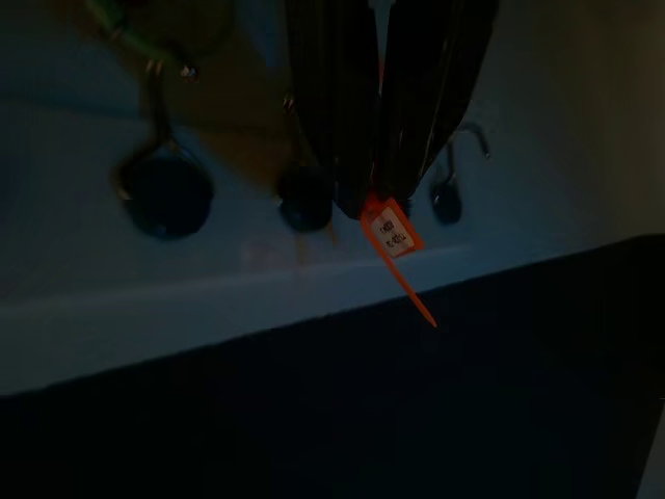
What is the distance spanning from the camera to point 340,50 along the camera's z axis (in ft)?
0.212

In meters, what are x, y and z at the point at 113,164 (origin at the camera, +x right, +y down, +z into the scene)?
(-0.048, -0.020, 0.089)

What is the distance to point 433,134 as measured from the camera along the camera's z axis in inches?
3.03

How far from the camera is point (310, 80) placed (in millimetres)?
69

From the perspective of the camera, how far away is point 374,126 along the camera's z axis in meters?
0.076

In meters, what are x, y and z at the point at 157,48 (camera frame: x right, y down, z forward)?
(-0.040, -0.047, 0.092)

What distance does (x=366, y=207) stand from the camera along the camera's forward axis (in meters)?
0.097

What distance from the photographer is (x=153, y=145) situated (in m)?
0.093

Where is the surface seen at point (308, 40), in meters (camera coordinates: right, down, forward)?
(-0.004, -0.034, 0.064)

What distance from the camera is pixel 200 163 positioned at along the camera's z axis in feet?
0.327

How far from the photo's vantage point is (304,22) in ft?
0.207

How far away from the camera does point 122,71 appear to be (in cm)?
8.9
